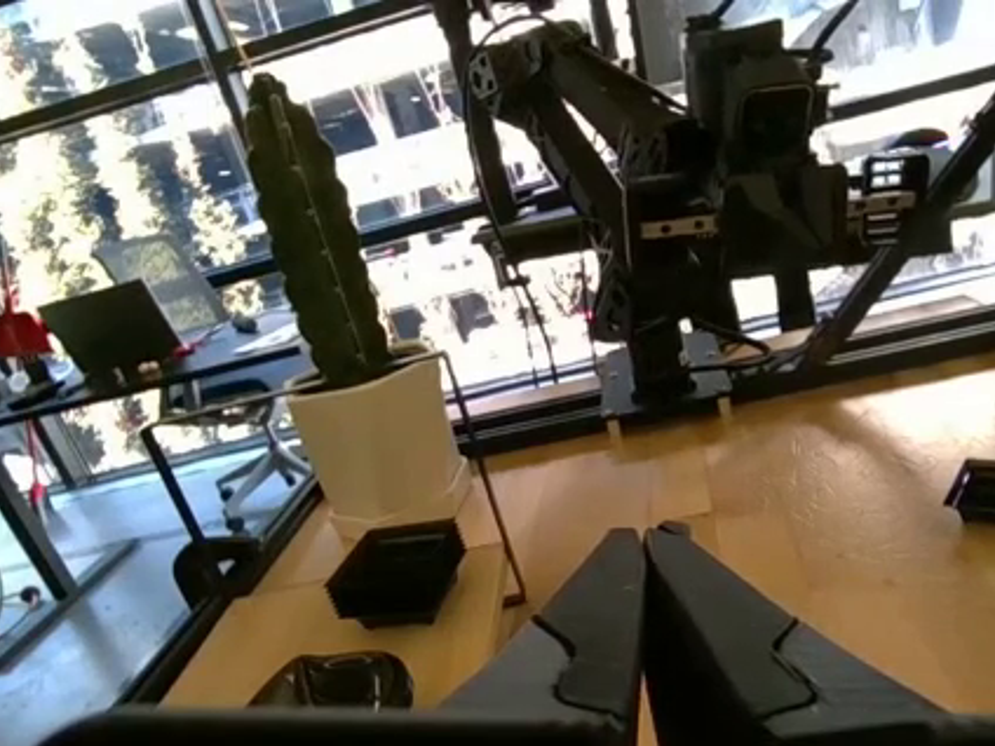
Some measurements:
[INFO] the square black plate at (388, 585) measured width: 7.8 centimeters
